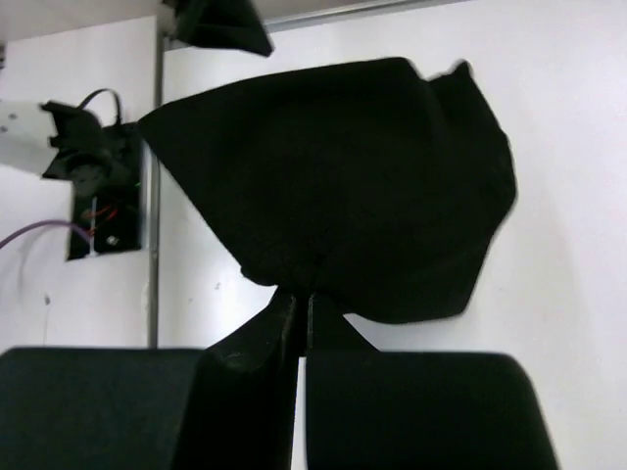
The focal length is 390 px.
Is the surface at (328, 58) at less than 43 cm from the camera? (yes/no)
no
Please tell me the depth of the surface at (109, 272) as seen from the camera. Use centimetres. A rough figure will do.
53 cm
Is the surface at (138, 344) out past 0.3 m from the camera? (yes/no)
yes
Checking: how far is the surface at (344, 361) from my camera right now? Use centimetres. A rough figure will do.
3 cm
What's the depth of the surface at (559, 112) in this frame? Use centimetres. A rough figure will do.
51 cm
